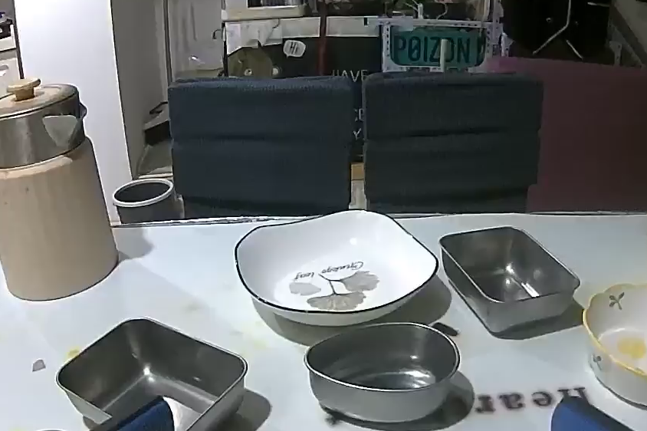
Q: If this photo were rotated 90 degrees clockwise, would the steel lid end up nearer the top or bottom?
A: Top.
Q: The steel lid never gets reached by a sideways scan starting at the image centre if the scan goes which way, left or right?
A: Right.
